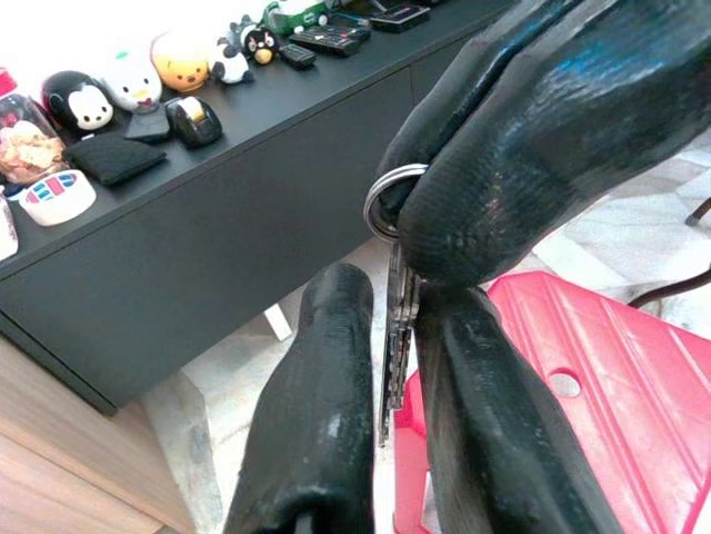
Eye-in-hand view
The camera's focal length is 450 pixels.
the point at 34,68 distance to camera	78.5 centimetres
the keys at 391,322 rearward offset from the point at 531,209	3.0 centimetres
front-most of the point at 430,244, the point at 237,355	the point at 430,244
the point at 502,261 camera depth	6.4 centimetres
farther from camera (the point at 286,115 vs the point at 293,19)	the point at 293,19
3D distance between the point at 531,209 and the keys at 391,322	3.9 centimetres
